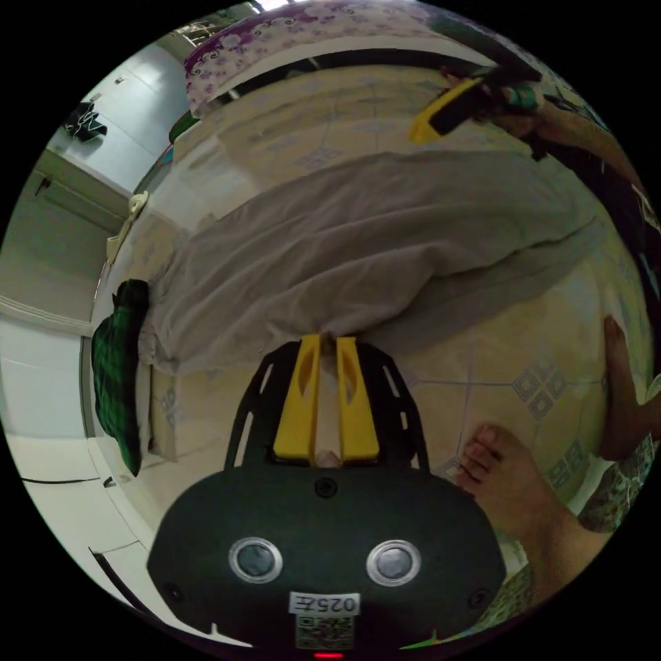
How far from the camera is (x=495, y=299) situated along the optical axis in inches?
6.93

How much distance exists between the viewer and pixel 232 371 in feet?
0.813

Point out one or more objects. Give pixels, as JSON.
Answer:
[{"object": "grey shorts", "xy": [357, 234]}]

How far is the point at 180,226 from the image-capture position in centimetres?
33.8

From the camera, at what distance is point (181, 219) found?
0.347 meters
